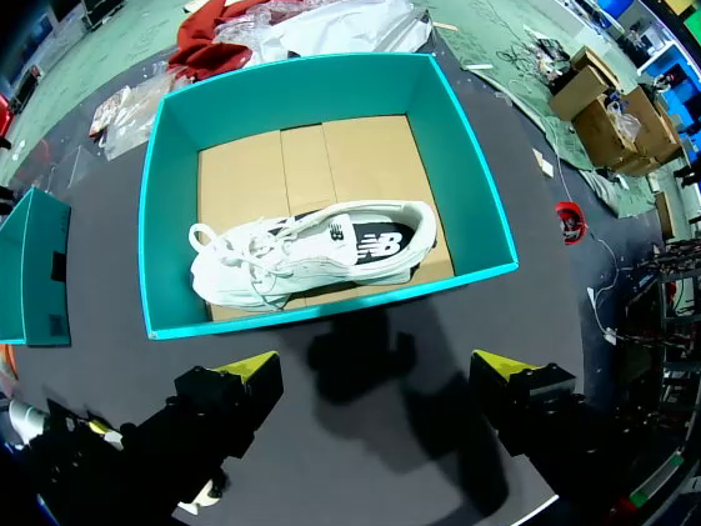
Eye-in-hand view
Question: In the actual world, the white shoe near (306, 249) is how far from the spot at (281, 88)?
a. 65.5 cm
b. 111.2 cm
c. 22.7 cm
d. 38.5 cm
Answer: c. 22.7 cm

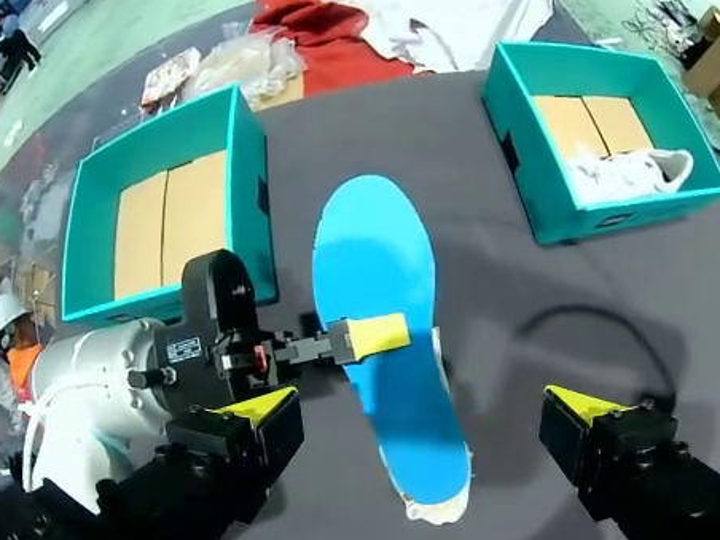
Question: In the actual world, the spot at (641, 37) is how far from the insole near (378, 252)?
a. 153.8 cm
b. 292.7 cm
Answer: b. 292.7 cm

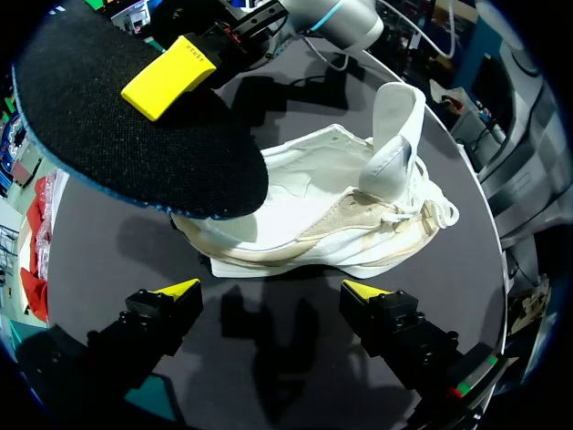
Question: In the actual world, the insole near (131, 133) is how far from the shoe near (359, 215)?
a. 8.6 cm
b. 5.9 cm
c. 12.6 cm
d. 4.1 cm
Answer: c. 12.6 cm

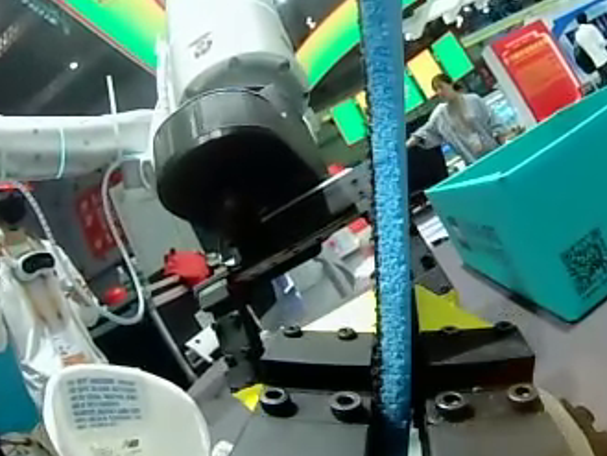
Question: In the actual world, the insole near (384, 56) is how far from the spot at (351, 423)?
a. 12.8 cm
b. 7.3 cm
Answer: b. 7.3 cm

